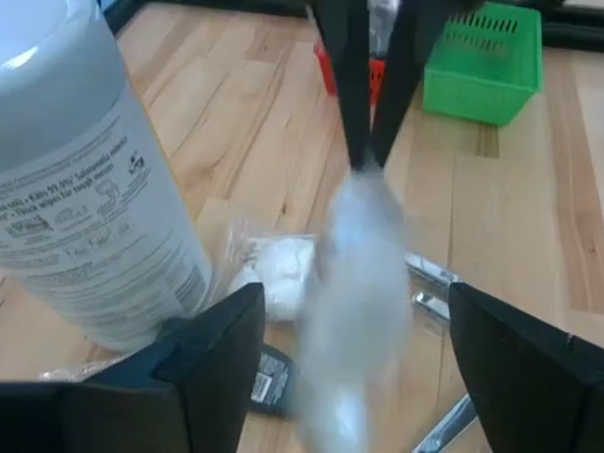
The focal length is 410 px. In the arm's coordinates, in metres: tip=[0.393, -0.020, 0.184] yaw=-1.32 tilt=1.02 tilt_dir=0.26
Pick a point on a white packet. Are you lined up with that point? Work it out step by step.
White packet: at (276, 272)
Spot straight below the gripper: (348, 446)
Gap right in the picture ≈ -0.052 m
Gap up in the picture ≈ 0.112 m
Picture right, in the arm's axes = (cos(yaw), sin(yaw)) = (cos(-1.32), sin(-1.32)) = (0.248, -0.969)
Picture up, in the arm's axes = (-sin(yaw), cos(yaw)) = (0.969, 0.248)
Move = gap right × picture right + gap up × picture up = -0.052 × (0.248, -0.969) + 0.112 × (0.969, 0.248) = (0.096, 0.078) m
New position = tip + move = (0.393, -0.020) + (0.096, 0.078) = (0.489, 0.058) m
Distance to move = √(0.096² + 0.078²) = 0.124 m
Lined up (within 0.02 m)? 0.124 ≥ 0.02, so no
